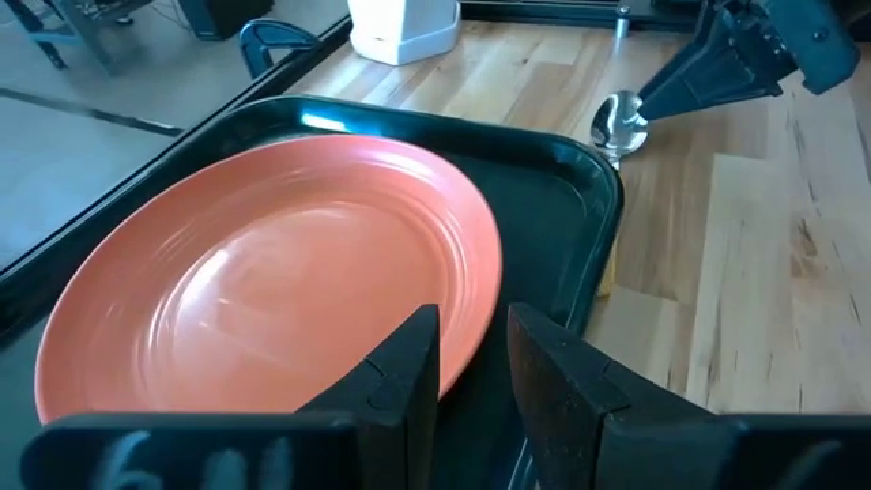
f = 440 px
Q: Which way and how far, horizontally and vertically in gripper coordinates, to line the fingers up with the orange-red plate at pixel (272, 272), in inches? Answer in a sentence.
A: It's 4.6 inches left and 2.2 inches down.
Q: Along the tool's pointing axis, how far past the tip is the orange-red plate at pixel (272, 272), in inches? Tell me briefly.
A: 6.4 inches ahead.
